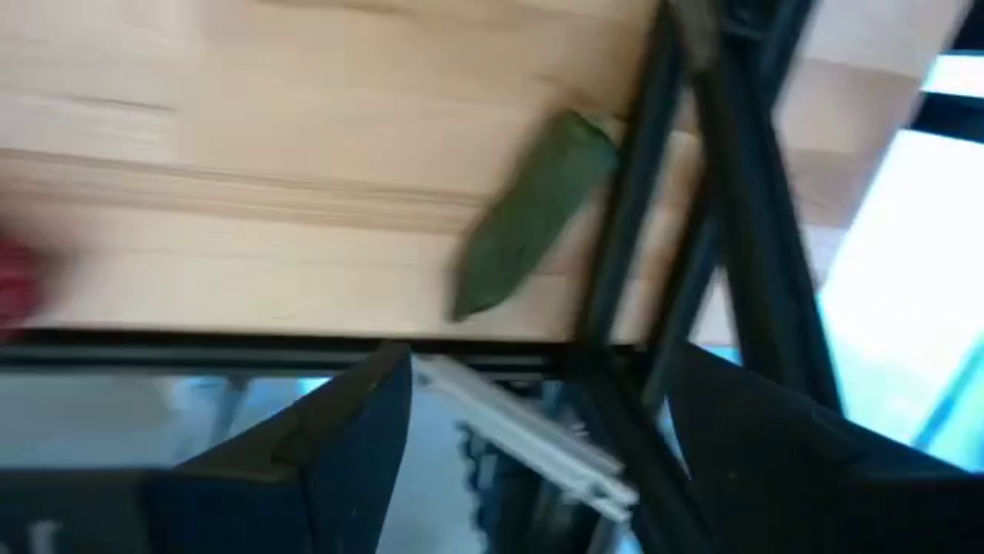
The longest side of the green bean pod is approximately 13 centimetres.
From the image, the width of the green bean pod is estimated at 4 centimetres.
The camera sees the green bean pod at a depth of 25 centimetres.
